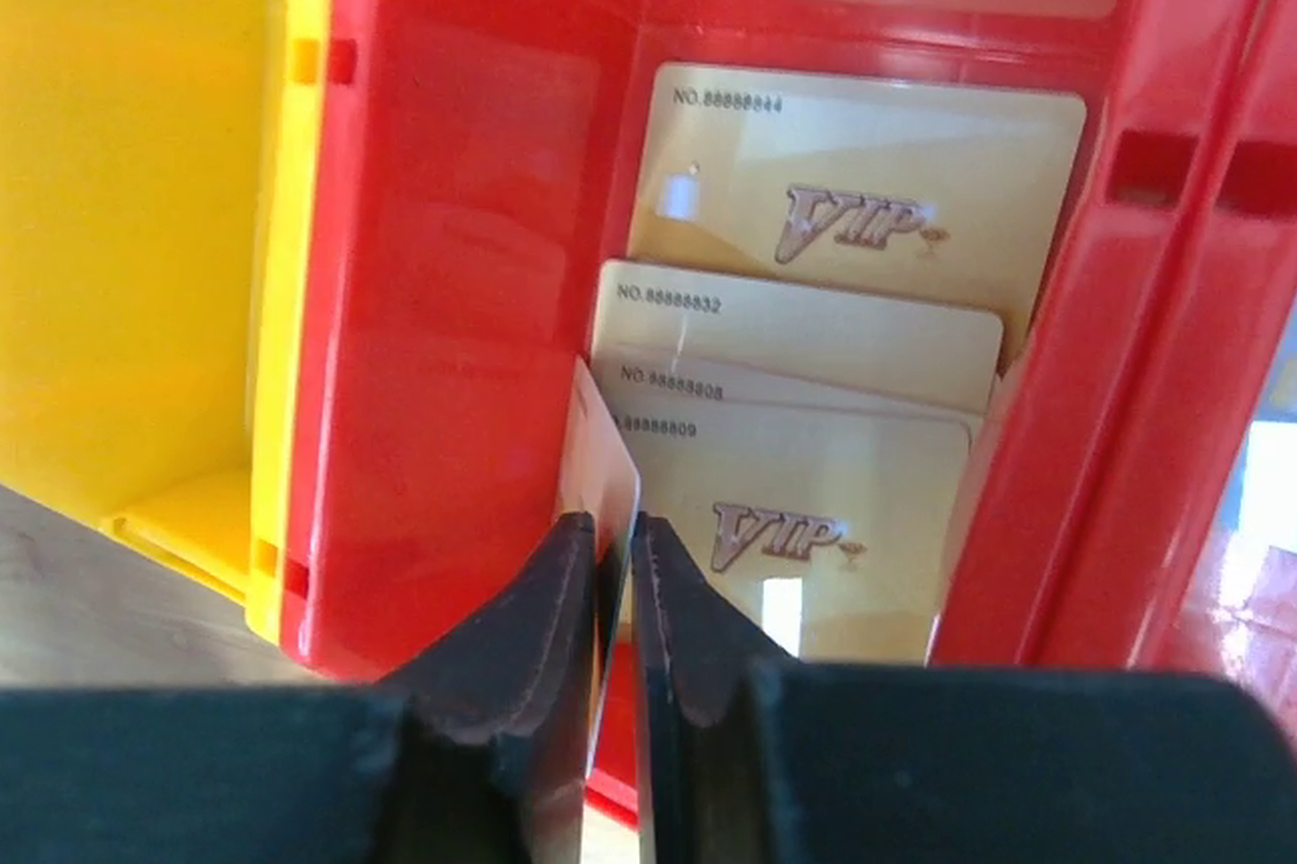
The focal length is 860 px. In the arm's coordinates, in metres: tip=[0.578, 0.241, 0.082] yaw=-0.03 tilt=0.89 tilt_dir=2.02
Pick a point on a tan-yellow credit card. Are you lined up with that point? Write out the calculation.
Tan-yellow credit card: pixel (893, 347)
Spot straight below the gripper: (696, 492)
Offset right in the image ≈ 0.041 m
Offset up in the image ≈ 0.032 m
Image right, in the arm's axes = (cos(yaw), sin(yaw)) = (cos(-0.03), sin(-0.03)) = (1.000, -0.030)
Image up, in the arm's axes = (-sin(yaw), cos(yaw)) = (0.030, 1.000)
Move = offset right × image right + offset up × image up = 0.041 × (1.000, -0.030) + 0.032 × (0.030, 1.000) = (0.042, 0.031) m
Goal = tip + move = (0.578, 0.241) + (0.042, 0.031) = (0.620, 0.272) m
Length of the move = √(0.042² + 0.031²) = 0.052 m
Lined up (within 0.02 m)? 0.052 ≥ 0.02, so no
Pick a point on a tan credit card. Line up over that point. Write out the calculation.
Tan credit card: pixel (804, 494)
Spot straight below the gripper: (696, 492)
Offset right in the image ≈ 0.024 m
Offset up in the image ≈ 0.002 m
Image right, in the arm's axes = (cos(yaw), sin(yaw)) = (cos(-0.03), sin(-0.03)) = (1.000, -0.030)
Image up, in the arm's axes = (-sin(yaw), cos(yaw)) = (0.030, 1.000)
Move = offset right × image right + offset up × image up = 0.024 × (1.000, -0.030) + 0.002 × (0.030, 1.000) = (0.024, 0.001) m
Goal = tip + move = (0.578, 0.241) + (0.024, 0.001) = (0.602, 0.242) m
Length of the move = √(0.024² + 0.001²) = 0.024 m
Already lined up (within 0.02 m)? 0.024 ≥ 0.02, so no
